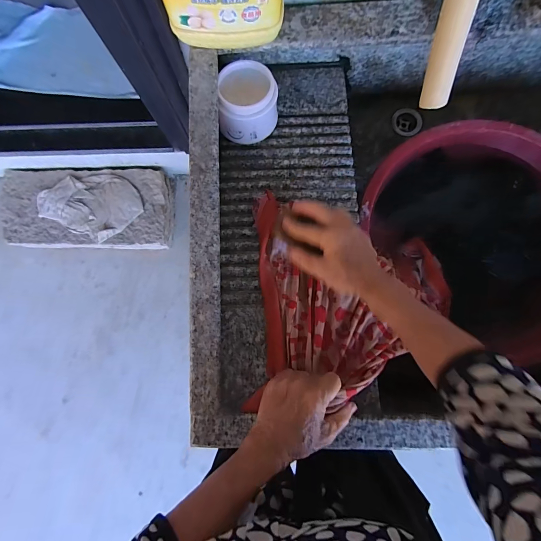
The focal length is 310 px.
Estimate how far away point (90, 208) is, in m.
1.08
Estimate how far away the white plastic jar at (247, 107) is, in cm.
47.8
